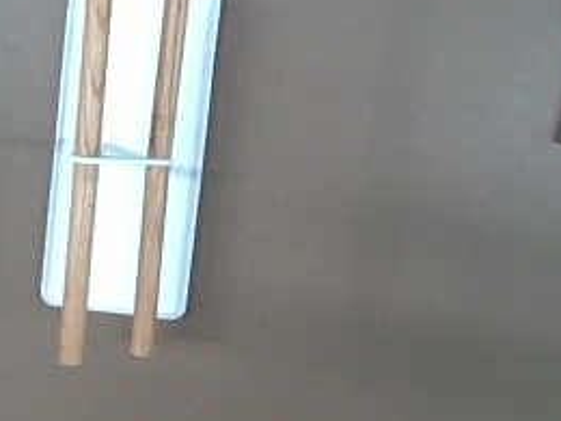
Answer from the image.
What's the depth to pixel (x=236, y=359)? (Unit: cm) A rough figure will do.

Around 62 centimeters.

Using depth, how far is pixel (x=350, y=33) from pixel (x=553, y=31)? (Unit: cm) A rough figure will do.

approx 14 centimeters

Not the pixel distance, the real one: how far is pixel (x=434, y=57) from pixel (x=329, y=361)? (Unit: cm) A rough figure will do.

About 23 centimeters, straight-line.

